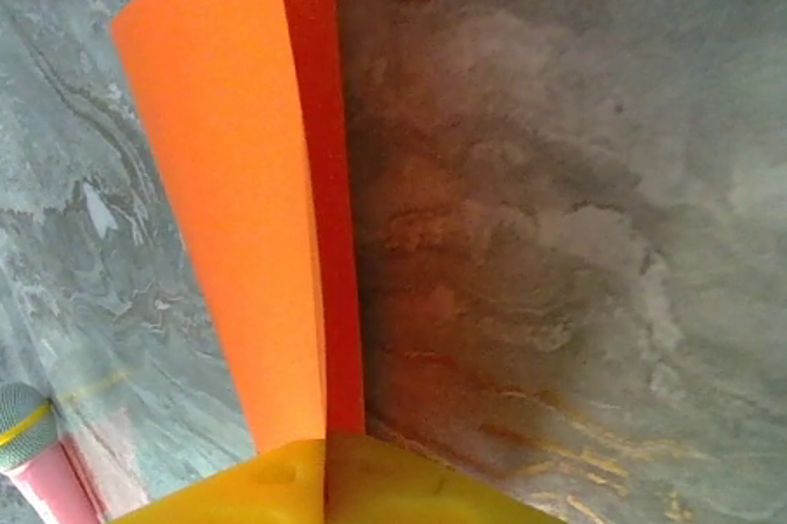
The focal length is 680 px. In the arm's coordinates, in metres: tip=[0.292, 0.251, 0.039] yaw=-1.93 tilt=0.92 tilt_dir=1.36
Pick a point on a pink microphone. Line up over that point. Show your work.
Pink microphone: at (13, 425)
Going straight down, the gripper lands at: (440, 393)
Offset right in the image ≈ -0.301 m
Offset up in the image ≈ -0.252 m
Image right, in the arm's axes = (cos(yaw), sin(yaw)) = (cos(-1.93), sin(-1.93)) = (-0.352, -0.936)
Image up, in the arm's axes = (-sin(yaw), cos(yaw)) = (0.936, -0.352)
Move = offset right × image right + offset up × image up = -0.301 × (-0.352, -0.936) + (-0.252) × (0.936, -0.352) = (-0.130, 0.370) m
Goal = tip + move = (0.292, 0.251) + (-0.130, 0.370) = (0.162, 0.621) m
Distance to move = √((-0.130)² + 0.370²) = 0.392 m
Lined up already (within 0.02 m)? 0.392 ≥ 0.02, so no
